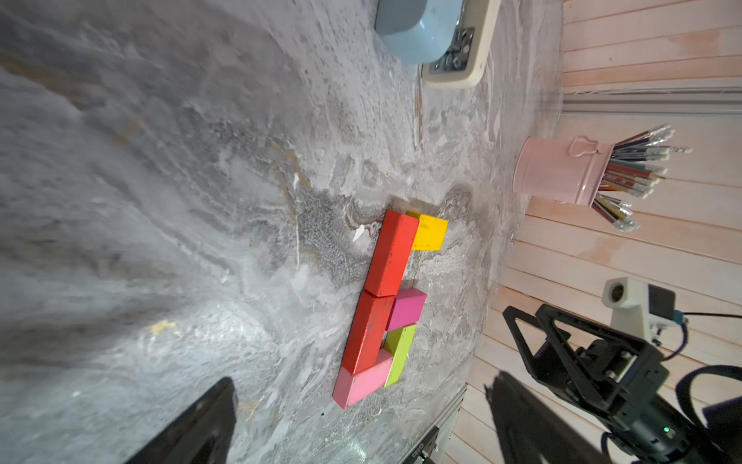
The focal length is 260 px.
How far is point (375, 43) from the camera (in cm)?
14.1
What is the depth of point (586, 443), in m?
0.06
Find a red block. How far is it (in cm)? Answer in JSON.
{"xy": [398, 232], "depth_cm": 18.6}
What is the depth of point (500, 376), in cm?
9.1
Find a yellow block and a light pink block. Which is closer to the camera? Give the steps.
Yellow block: pixel (431, 229), depth ≈ 22.9 cm
Light pink block: pixel (354, 387), depth ≈ 20.0 cm
Comparison: 20.0 < 22.9
Closer to the camera: light pink block
